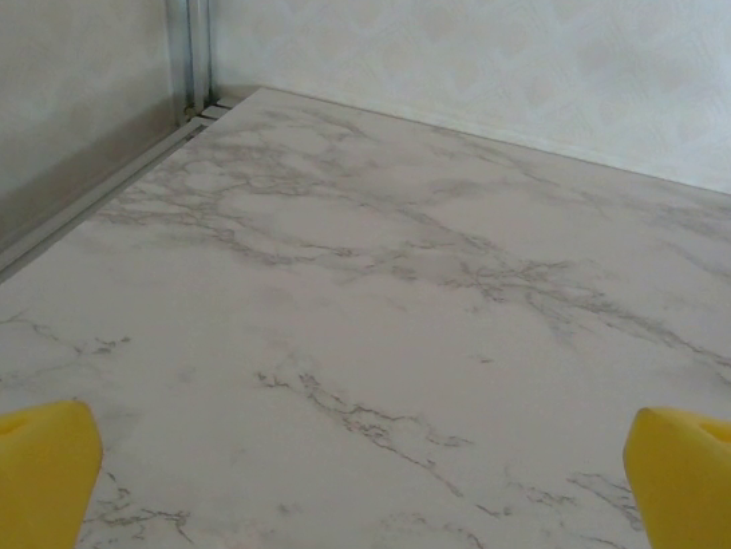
**depth from camera for the spot at 202,426
[m]**
0.213 m

**Camera distance of the spot at 180,64 in m?**
0.486 m

**Does the spot at 481,137 lie beyond 0.85 m of the camera? (yes/no)**
no

**If I'm looking through this camera, how far away is the spot at 62,32 in m?**
0.349 m

**How far into the scene is the spot at 470,48, counting from the camera in m?**
0.441 m

**Estimate the distance between the camera and the spot at 319,122. [m]**
0.459 m

